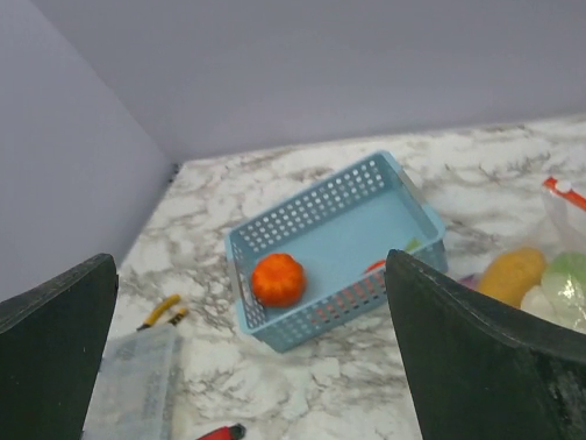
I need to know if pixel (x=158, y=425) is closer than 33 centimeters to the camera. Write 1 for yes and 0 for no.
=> 0
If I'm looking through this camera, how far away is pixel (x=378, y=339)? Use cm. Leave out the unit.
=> 61.6
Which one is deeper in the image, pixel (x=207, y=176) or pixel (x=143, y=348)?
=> pixel (x=207, y=176)
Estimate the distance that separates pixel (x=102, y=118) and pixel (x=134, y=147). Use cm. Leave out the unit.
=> 10.4
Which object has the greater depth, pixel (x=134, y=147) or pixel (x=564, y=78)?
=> pixel (x=134, y=147)
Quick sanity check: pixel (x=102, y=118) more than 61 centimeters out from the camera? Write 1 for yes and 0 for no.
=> 1
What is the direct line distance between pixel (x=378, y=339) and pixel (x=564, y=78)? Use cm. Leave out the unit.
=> 46.9
